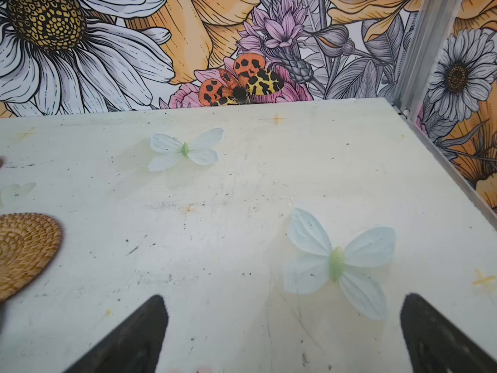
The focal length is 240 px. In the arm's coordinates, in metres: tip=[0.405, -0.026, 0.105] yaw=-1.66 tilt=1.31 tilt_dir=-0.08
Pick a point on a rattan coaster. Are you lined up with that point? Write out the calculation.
Rattan coaster: at (1, 249)
Where the gripper would land if lowered straight down: (283, 371)
Error right in the image ≈ -0.255 m
Error up in the image ≈ 0.083 m
Image right, in the arm's axes = (cos(yaw), sin(yaw)) = (cos(-1.66), sin(-1.66)) = (-0.089, -0.996)
Image up, in the arm's axes = (-sin(yaw), cos(yaw)) = (0.996, -0.089)
Move = error right × image right + error up × image up = -0.255 × (-0.089, -0.996) + 0.083 × (0.996, -0.089) = (0.105, 0.247) m
New position = tip + move = (0.405, -0.026) + (0.105, 0.247) = (0.510, 0.221) m
Length of the move = √(0.105² + 0.247²) = 0.268 m
Lined up (within 0.02 m)? 0.268 ≥ 0.02, so no
